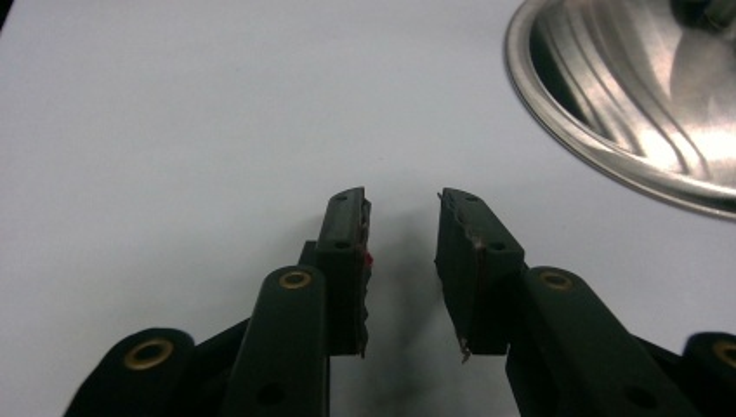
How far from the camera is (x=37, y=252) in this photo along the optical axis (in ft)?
0.410

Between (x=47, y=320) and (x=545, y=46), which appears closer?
(x=47, y=320)

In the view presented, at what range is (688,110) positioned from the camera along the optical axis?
13.8 cm

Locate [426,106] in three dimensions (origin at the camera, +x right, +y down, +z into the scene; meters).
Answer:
(0.023, -0.041, 0.150)

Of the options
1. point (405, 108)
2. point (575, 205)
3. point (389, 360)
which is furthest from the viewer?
point (405, 108)

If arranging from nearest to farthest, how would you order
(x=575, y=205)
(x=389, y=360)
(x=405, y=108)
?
(x=389, y=360) → (x=575, y=205) → (x=405, y=108)

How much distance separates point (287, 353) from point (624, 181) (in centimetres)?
12.5

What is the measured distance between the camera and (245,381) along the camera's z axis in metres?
0.046

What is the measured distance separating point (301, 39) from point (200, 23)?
2.19 inches

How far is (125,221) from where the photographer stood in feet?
0.425

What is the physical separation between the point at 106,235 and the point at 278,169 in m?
0.062

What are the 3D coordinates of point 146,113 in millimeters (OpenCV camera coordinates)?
(-93, -40, 157)

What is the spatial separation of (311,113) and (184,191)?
2.21 inches

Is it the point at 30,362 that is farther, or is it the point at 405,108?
the point at 405,108

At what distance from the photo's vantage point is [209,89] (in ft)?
0.532

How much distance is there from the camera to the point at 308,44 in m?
0.174

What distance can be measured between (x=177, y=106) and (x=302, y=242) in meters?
0.087

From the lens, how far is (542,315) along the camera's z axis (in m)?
0.056

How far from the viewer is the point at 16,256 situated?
12.4cm

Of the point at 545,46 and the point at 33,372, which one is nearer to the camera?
the point at 33,372

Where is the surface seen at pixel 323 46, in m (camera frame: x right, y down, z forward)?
(-0.020, -0.075, 0.173)

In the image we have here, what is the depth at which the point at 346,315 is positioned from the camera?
73 millimetres

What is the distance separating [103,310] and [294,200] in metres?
0.067
